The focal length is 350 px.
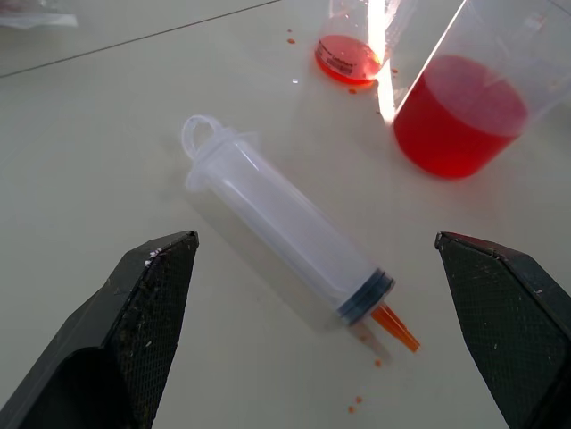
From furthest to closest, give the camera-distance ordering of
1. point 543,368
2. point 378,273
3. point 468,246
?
point 378,273
point 468,246
point 543,368

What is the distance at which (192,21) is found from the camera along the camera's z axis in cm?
32.2

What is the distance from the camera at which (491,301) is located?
0.251 feet

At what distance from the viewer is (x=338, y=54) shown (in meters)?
0.309

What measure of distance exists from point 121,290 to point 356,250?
0.152 metres

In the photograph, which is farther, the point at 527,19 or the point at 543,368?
the point at 527,19

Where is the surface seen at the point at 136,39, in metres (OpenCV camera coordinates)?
(-0.125, -0.148, 0.294)

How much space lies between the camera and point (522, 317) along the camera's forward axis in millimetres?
67

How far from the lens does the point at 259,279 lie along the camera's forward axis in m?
0.202

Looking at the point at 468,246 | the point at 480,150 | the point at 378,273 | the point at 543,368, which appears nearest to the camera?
the point at 543,368

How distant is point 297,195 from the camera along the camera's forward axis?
20.9 centimetres

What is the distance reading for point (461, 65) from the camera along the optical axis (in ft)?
0.746

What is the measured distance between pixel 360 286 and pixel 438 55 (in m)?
0.171

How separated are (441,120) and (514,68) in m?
0.053

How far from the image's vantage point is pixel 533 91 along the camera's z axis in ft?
0.692

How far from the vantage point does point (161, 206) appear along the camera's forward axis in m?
0.213

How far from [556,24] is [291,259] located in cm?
18.8

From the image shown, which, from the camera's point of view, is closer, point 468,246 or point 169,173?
point 468,246

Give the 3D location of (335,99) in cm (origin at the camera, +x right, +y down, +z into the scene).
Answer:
(4.4, -10.2, 31.0)

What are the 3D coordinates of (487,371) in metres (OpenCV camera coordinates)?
(0.045, 0.035, 0.077)

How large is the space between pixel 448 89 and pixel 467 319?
20.0 cm

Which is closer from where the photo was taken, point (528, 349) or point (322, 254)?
point (528, 349)
